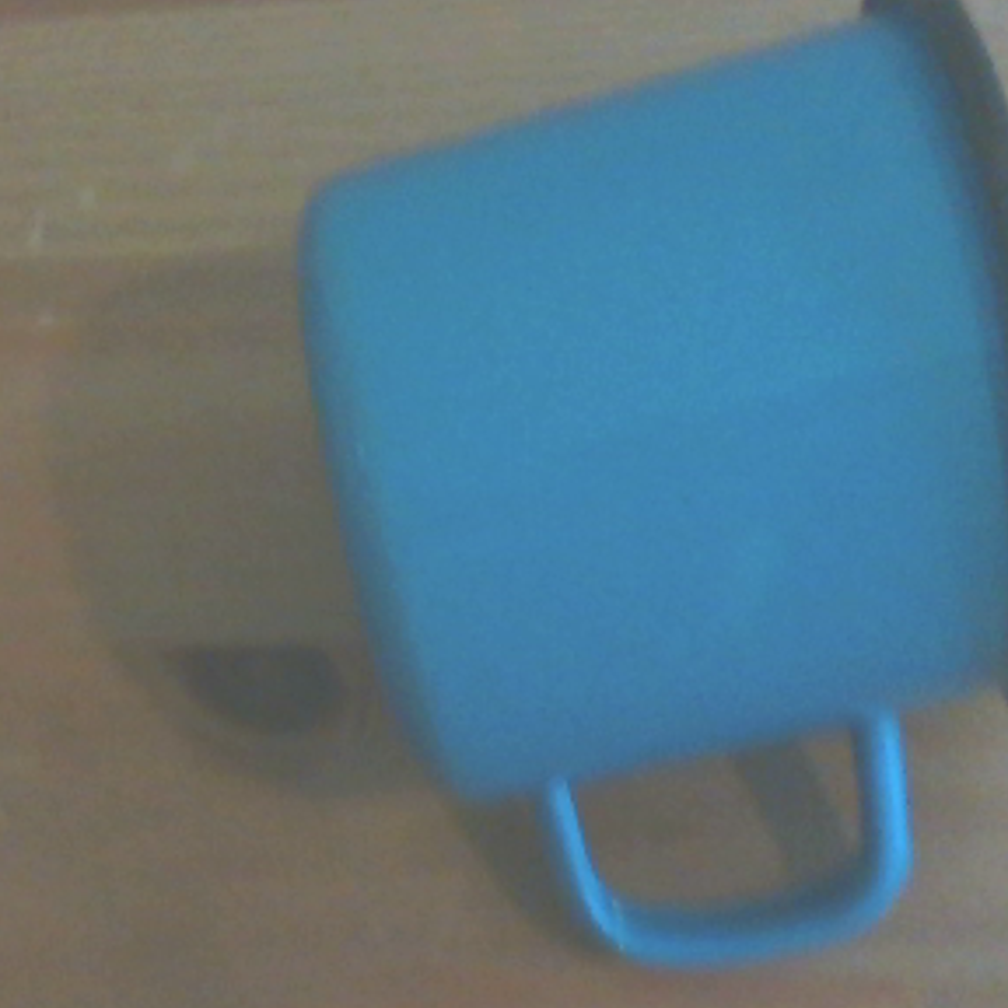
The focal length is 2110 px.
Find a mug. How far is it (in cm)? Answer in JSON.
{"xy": [691, 425], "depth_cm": 23.4}
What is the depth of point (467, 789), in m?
0.262
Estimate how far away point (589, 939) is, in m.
0.300
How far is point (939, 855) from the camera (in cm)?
29.5
